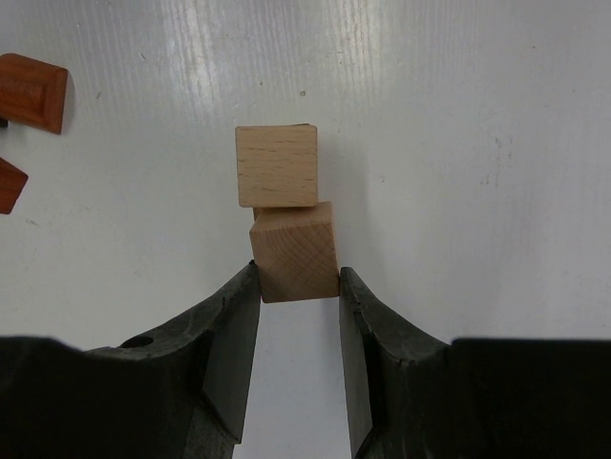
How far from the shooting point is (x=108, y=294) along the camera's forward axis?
0.771ft

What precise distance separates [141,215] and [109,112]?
2.35 inches

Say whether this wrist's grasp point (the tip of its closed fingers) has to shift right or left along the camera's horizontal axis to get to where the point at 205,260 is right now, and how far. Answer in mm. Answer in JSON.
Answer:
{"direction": "left", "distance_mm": 60}

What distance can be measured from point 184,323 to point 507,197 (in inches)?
7.57

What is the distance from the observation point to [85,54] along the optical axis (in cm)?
19.9

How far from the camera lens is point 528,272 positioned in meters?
0.224

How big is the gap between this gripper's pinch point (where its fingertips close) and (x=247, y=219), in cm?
8.1

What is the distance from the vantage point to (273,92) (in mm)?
201

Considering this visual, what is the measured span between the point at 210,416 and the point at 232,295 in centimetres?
3.5

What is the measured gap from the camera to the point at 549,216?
0.705ft

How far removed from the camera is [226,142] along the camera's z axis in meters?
0.209

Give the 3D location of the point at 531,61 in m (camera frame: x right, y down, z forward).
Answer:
(0.114, -0.087, 0.194)

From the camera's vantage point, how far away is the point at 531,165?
8.18 inches

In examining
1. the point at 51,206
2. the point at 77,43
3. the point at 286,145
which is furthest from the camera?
the point at 51,206

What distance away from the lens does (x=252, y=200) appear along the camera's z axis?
141 millimetres

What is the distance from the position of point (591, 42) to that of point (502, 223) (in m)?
0.102

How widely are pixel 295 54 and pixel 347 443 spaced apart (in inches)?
9.86

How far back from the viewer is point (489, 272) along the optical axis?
0.736 ft

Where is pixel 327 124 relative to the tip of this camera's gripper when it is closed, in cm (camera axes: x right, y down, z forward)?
(1.3, -7.4, 5.6)

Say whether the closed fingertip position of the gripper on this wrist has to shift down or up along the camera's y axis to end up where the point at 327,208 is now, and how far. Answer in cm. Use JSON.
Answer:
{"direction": "up", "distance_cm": 2.6}

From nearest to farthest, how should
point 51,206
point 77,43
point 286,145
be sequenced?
1. point 286,145
2. point 77,43
3. point 51,206

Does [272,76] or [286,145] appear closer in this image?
[286,145]

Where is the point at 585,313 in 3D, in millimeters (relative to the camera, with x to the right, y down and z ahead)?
(168, 53, 230)

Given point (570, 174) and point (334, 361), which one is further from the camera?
point (334, 361)

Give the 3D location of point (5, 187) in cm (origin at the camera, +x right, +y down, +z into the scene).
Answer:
(-17.8, -2.3, 21.4)

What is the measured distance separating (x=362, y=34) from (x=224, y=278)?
0.516 ft

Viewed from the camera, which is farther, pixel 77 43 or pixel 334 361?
pixel 334 361
